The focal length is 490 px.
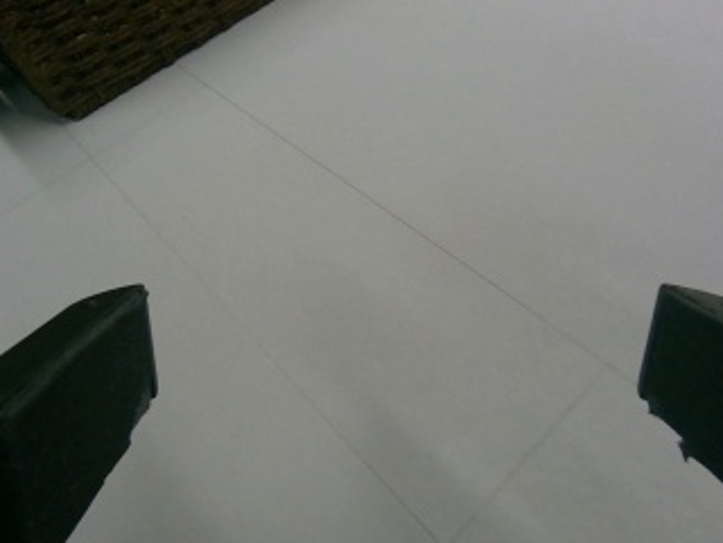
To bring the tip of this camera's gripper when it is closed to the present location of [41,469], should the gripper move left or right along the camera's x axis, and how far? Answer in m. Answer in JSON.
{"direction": "left", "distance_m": 0.045}

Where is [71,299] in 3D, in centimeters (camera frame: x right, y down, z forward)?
(-14.9, 1.5, 24.6)

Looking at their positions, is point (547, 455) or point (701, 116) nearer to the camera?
point (547, 455)

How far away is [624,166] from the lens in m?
0.25

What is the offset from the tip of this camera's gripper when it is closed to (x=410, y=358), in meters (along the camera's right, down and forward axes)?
(0.014, 0.028, 0.091)

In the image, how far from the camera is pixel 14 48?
0.29 meters

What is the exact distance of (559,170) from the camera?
0.25m

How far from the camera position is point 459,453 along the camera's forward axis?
0.590 feet

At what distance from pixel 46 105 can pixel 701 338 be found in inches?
15.62

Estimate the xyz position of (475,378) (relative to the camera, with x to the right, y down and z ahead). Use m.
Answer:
(0.045, 0.043, 0.195)

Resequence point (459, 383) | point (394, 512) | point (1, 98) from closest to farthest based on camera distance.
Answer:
point (394, 512) → point (459, 383) → point (1, 98)

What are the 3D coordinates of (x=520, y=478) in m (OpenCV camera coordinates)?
(0.056, 0.073, 0.173)

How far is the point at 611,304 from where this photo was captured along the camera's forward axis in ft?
0.67

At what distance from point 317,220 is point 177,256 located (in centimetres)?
7.6

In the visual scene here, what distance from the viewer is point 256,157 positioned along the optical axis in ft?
0.94

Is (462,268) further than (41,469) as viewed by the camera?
Yes

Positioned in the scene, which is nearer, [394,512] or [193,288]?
[394,512]

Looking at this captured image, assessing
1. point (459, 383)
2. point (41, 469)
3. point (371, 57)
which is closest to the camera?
point (41, 469)

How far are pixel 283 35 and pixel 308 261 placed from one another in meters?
0.21

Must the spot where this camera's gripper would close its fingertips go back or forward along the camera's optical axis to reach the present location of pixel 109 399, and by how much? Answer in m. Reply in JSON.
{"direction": "back", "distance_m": 0.039}

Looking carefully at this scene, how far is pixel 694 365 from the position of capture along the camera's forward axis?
0.264ft

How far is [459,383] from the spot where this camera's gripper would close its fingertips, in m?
0.10

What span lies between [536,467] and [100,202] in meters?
0.27

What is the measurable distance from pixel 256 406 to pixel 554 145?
198mm

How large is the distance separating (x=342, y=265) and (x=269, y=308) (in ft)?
0.13

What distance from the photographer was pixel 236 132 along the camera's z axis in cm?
30.5

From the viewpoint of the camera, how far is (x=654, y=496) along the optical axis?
0.17m
